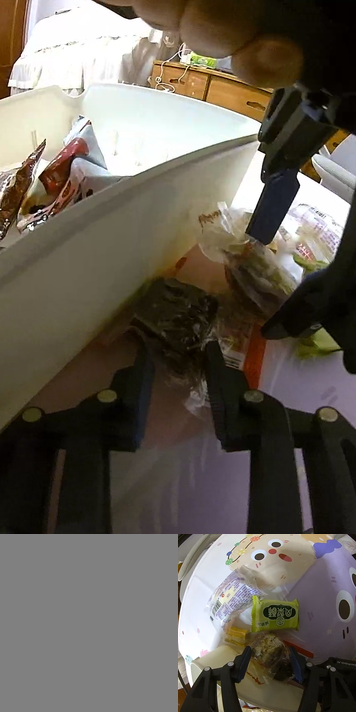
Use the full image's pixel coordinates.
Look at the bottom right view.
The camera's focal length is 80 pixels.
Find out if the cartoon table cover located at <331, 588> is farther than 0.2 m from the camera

nope

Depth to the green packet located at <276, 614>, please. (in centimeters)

Depth: 10.7 cm.

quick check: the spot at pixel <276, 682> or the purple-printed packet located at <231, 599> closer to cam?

Closer: the purple-printed packet located at <231, 599>

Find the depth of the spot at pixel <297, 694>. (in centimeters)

Roughly 13.0 cm from the viewpoint.

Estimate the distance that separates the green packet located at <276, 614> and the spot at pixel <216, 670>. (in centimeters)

Best guess: 9.7 cm.

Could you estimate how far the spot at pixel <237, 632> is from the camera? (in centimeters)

Somewhere near 12.9 cm.

